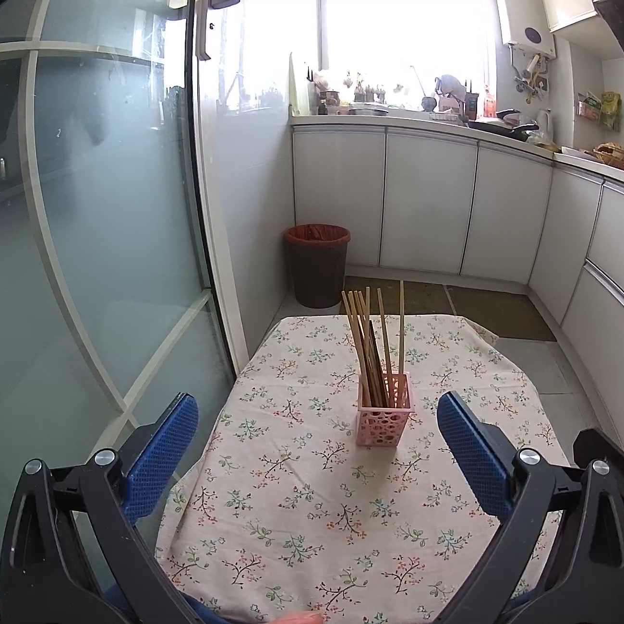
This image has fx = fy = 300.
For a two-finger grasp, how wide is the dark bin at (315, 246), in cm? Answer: 22.3 centimeters.
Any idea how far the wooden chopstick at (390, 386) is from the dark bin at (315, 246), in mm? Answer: 748 millimeters.
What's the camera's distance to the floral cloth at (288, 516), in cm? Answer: 32.9 centimeters.
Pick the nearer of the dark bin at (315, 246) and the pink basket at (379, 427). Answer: The pink basket.
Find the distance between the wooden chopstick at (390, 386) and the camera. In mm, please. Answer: 420 millimeters.
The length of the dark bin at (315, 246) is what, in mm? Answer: 369 millimeters.
